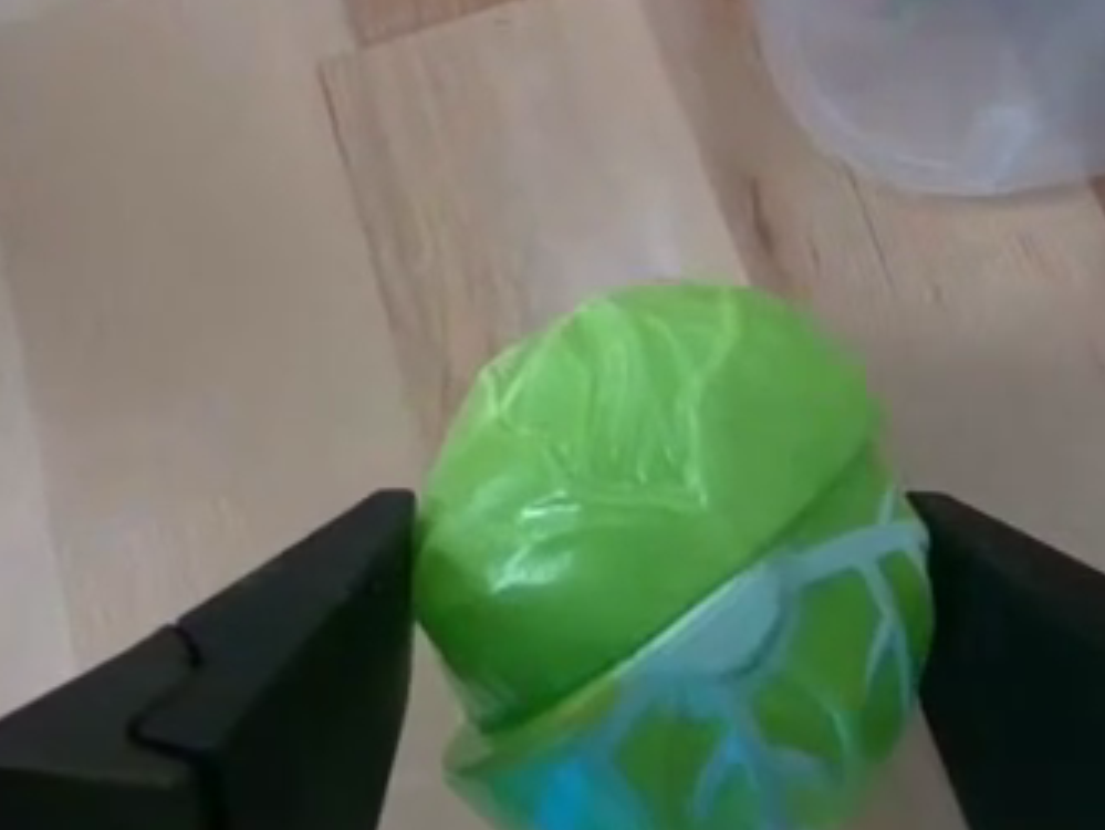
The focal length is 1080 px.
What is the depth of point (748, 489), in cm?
8.6
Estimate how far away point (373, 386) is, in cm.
12.5
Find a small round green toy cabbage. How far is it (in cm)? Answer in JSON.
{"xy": [675, 582], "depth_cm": 8.4}
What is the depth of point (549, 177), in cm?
13.1
